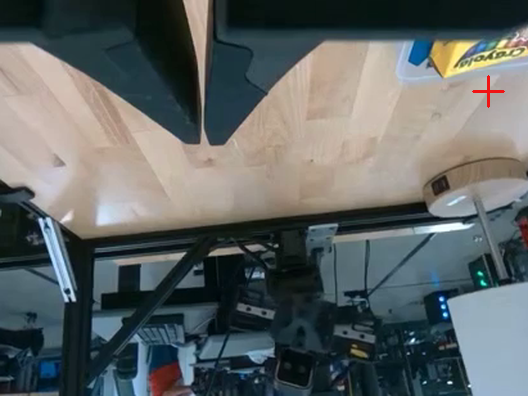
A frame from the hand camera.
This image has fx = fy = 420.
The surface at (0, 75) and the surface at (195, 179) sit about 26.3cm from each other.
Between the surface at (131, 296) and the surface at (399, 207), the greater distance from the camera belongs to the surface at (131, 296).
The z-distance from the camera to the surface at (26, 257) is 70.7cm.
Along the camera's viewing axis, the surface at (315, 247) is 80.2cm out.
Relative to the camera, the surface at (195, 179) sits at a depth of 54.8cm.
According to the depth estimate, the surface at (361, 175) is 59.1cm from the camera.
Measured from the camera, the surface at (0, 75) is 33.4cm away.
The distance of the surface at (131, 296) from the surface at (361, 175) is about 73.0cm.
